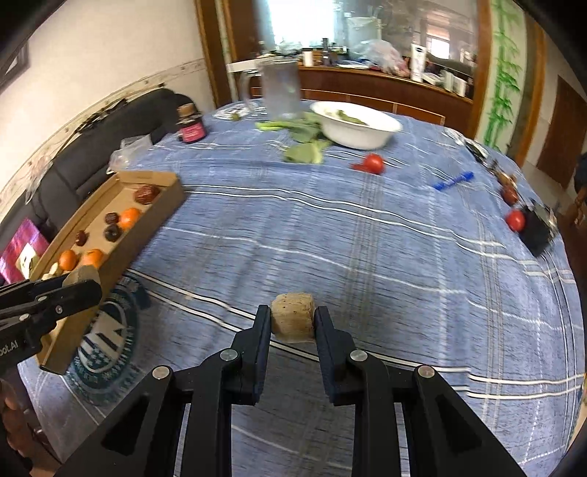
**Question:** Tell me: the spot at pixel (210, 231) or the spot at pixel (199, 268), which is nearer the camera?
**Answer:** the spot at pixel (199, 268)

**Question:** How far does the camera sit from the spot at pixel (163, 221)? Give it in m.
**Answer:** about 0.256 meters

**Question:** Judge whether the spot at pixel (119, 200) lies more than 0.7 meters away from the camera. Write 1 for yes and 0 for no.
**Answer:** 0

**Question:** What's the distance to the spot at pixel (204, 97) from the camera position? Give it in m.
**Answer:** about 1.285 meters

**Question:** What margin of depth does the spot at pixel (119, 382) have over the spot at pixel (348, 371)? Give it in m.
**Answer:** about 0.067 meters

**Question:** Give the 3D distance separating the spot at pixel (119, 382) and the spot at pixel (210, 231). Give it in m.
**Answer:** about 0.189 meters

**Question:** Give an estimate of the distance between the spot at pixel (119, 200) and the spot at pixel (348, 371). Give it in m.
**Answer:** about 0.432 meters

